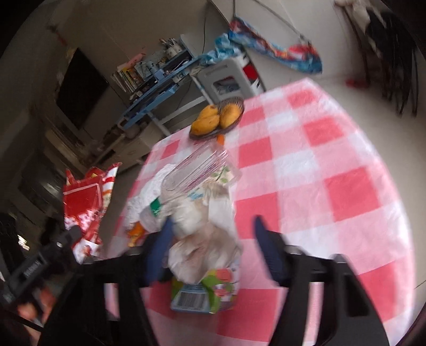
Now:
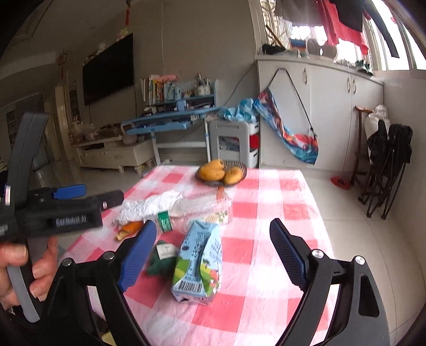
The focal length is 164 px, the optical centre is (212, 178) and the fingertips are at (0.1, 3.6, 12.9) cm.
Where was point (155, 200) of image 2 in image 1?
[149, 187]
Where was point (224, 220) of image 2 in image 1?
[228, 178]
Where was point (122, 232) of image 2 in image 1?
[132, 237]
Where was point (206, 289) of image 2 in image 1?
[211, 303]
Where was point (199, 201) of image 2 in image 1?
[191, 166]
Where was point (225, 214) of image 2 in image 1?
[227, 171]
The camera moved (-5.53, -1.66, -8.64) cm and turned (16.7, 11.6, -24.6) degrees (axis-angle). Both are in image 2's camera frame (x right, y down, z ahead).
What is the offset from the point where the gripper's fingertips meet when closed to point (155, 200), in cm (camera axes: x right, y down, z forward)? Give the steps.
Same point in image 1: (149, 187)
Lens distortion: small
With the camera's turn undone = (149, 187) rotated by (-16.7, -11.6, 24.6) degrees = (96, 200)
Disparity in x = 96 - 155 = -59 px
Pixels from centre = 96 - 212 = -116 px
Depth = (focal length · move right - pixels from centre · move ahead) / disparity = (164 · (-5.53) - (-116) · (-8.64)) / (-59) = (-906.92 - 1002.24) / (-59) = -1909.16 / (-59) = 32.4 cm
Right of the camera ≈ -11.8 cm
Down from the camera ≈ 4.6 cm
From the fingertips = (right, down, depth) - fingertips = (-11.8, 4.6, 32.4) - (0.1, 3.6, 12.9) = (-11.9, 1.0, 19.5) cm
Between the fingers? no
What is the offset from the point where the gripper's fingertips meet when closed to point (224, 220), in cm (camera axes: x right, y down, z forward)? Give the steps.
Same point in image 1: (228, 178)
Lens distortion: small
With the camera's turn undone = (228, 178) rotated by (-16.7, -11.6, 24.6) degrees = (183, 226)
Disparity in x = 183 - 224 = -41 px
Pixels from centre = 183 - 212 = -29 px
Depth = (focal length · move right - pixels from centre · move ahead) / disparity = (164 · (-5.53) - (-29) · (-8.64)) / (-41) = (-906.92 - 250.56) / (-41) = -1157.48 / (-41) = 28.2 cm
Right of the camera ≈ 2.0 cm
Down from the camera ≈ 7.4 cm
From the fingertips = (right, down, depth) - fingertips = (2.0, 7.4, 28.2) - (0.1, 3.6, 12.9) = (1.9, 3.8, 15.3) cm
Between the fingers? no
